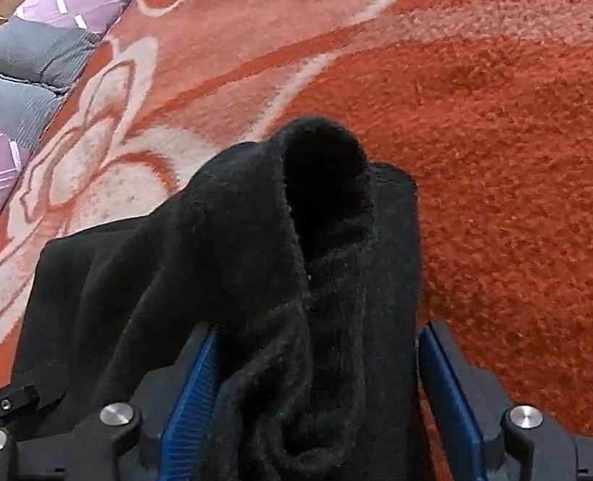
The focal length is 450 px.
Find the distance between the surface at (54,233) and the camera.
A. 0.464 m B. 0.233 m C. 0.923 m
A
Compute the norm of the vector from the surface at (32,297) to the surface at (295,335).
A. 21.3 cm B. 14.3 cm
A
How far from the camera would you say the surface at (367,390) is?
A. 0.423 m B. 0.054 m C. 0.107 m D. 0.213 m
C
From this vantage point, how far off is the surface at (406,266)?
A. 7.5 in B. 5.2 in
B
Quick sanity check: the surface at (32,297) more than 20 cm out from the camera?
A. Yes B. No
A
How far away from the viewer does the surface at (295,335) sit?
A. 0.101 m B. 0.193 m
A
